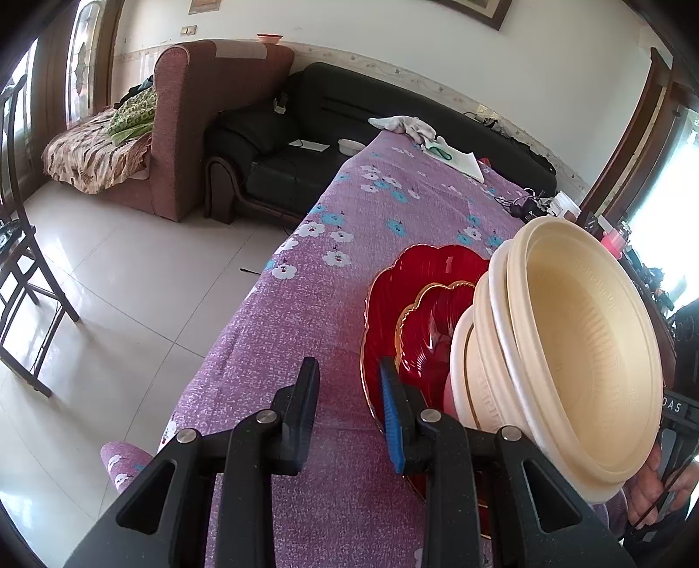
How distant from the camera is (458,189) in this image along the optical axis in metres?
0.45

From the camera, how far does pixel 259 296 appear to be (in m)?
0.17

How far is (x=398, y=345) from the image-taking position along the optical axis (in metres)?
0.14

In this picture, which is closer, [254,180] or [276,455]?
[276,455]

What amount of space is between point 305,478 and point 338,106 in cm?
165.5

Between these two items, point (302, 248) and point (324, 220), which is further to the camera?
point (324, 220)

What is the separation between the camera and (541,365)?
6.6 centimetres

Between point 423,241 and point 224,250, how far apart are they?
1.13 metres

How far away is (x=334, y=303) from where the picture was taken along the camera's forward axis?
174 mm

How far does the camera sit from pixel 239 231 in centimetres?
127.2

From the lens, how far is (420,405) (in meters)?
0.09

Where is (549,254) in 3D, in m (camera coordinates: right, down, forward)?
(0.115, -0.023, 0.121)

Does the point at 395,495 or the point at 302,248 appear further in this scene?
the point at 302,248

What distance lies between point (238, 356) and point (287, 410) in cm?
6.8

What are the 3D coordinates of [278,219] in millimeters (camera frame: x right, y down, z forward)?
(-338, -365, 1241)

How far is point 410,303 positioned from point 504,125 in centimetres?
191.8

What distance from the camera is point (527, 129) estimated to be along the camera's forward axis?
127.5 centimetres

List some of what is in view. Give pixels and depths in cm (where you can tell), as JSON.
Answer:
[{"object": "small red plate", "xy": [428, 332]}, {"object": "folded paper", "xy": [459, 162], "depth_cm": 59.5}, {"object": "black sofa", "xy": [306, 131], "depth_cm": 131.5}, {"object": "brown armchair", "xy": [197, 109], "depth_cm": 81.3}, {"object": "large red plate", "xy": [406, 271], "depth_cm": 15.9}, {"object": "white rag", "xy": [406, 125], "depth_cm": 55.7}]
